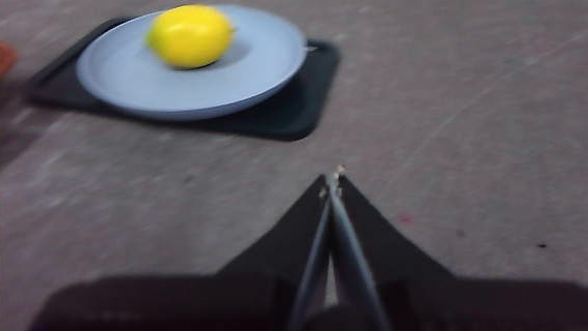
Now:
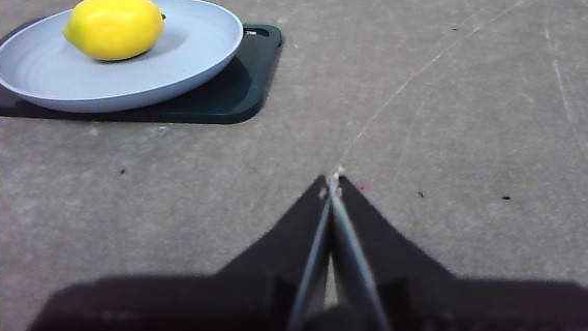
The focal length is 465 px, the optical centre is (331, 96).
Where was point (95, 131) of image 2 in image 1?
[167, 137]
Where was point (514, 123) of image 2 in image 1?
[558, 169]
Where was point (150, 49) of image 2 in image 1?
[218, 59]
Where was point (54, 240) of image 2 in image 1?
[131, 238]
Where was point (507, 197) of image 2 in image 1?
[543, 244]
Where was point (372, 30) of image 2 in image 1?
[425, 55]
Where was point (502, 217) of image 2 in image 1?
[536, 266]
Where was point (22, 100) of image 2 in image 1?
[104, 100]
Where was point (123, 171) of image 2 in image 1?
[189, 179]
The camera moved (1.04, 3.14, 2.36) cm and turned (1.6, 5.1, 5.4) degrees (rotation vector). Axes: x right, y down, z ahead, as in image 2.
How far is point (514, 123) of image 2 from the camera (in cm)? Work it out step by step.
Same point in image 1: (558, 169)
Lens distortion: small
Corrected for the turn = (558, 169) rotated by (-1.6, -5.1, -5.4) degrees = (516, 160)
Disparity in y = 160 − 123 = 37 px
Pixels from centre = 160 − 96 = 64 px
Depth = (focal length × move down − pixels from centre × move ahead) / disparity = (465 × 3.14 − 64 × 2.36) / 37 = (1460.1 − 151.04) / 37 = 1309.06 / 37 = 35.4 cm
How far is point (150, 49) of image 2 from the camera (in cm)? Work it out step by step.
Same point in image 1: (218, 59)
Lens distortion: small
Corrected for the turn = (218, 59) rotated by (-1.6, -5.1, -5.4) degrees = (171, 84)
Disparity in y = 84 − 49 = 35 px
Pixels from centre = 84 − 96 = -12 px
Depth = (focal length × move down − pixels from centre × move ahead) / disparity = (465 × 3.14 − (-12) × 2.36) / 35 = (1460.1 − (-28.32)) / 35 = 1488.42 / 35 = 42.5 cm
